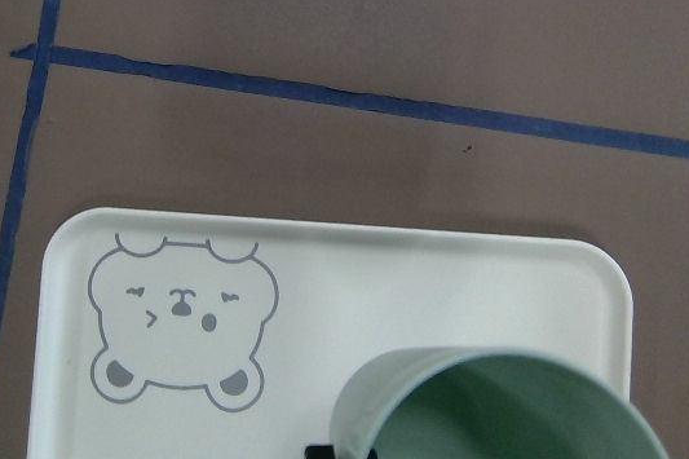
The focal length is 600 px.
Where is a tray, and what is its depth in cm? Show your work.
Pixel: (203, 339)
Edge pixels: (38, 338), (630, 338)
Apparent size = 630 - 38 = 592 px
True size ~ 31.3 cm
Depth = focal length * true size / apparent size = 600 * 31.3 / 592 = 31.7 cm
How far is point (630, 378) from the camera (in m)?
0.317
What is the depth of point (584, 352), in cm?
31.8
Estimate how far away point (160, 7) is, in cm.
33.5
